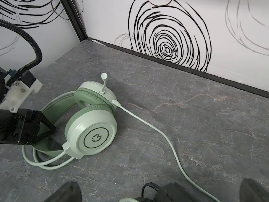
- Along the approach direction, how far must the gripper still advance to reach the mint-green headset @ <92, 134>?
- Approximately 8.3 inches
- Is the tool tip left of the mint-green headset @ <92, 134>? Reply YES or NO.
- NO
